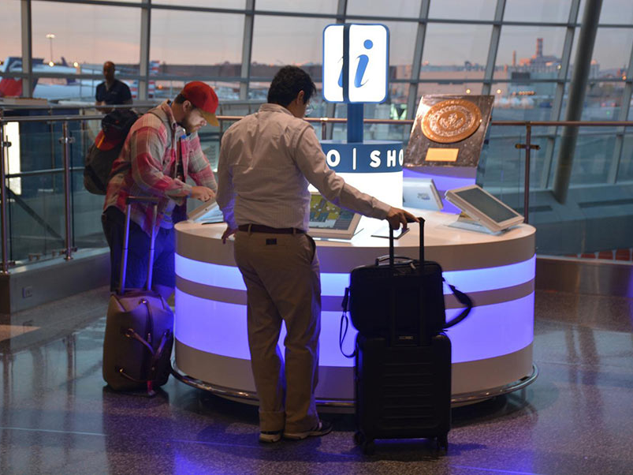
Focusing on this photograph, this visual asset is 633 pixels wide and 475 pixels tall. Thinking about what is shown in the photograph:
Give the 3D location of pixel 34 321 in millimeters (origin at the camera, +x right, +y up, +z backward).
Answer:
(-1814, -540, -5437)

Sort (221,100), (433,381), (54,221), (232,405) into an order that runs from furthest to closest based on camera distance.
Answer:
(221,100)
(54,221)
(232,405)
(433,381)

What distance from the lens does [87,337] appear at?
5078 millimetres

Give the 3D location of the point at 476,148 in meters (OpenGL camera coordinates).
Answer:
(1.06, 0.59, -5.57)

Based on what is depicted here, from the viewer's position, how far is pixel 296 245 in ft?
10.4

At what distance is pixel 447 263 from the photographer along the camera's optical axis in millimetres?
3529

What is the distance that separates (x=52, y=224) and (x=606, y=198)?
14.5ft

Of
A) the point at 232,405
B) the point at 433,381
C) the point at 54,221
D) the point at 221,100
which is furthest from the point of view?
the point at 221,100

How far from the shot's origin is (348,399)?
358cm

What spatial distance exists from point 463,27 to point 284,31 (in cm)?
295

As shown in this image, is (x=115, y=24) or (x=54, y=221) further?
(x=115, y=24)

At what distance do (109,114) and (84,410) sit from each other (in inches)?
57.4

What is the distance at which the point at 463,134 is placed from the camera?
5.70 meters

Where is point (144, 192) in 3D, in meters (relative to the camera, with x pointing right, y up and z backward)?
(-0.84, 0.22, -4.13)

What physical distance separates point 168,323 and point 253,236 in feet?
3.47

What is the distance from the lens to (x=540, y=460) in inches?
126

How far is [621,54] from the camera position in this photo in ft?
46.9

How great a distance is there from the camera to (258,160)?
10.5ft

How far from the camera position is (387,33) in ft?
14.3

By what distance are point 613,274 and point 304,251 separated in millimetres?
3741

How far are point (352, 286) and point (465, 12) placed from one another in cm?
1127

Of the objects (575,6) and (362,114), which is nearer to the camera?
(362,114)

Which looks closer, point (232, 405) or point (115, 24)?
point (232, 405)
